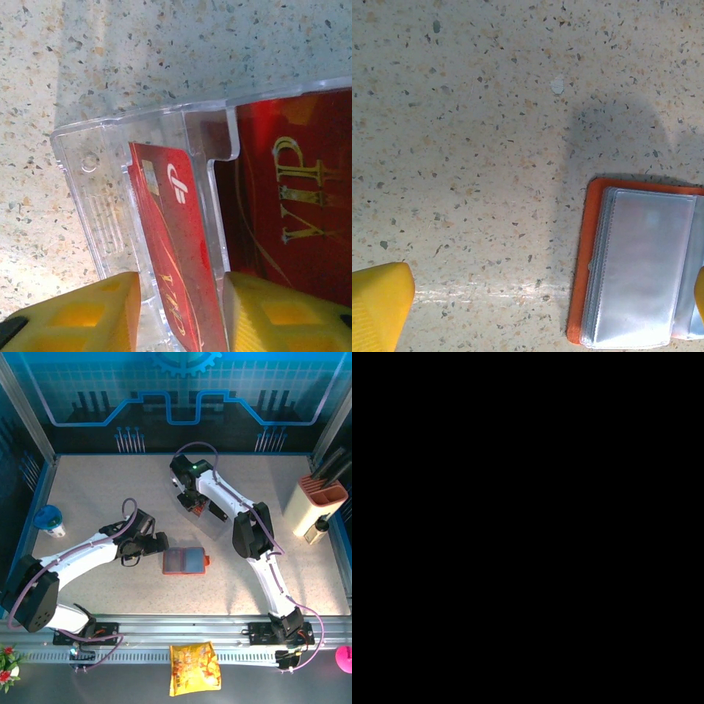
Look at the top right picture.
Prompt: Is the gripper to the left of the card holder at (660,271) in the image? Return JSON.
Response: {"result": true}

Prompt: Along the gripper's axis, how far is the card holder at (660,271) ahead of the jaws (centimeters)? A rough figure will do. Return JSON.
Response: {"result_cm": 6}

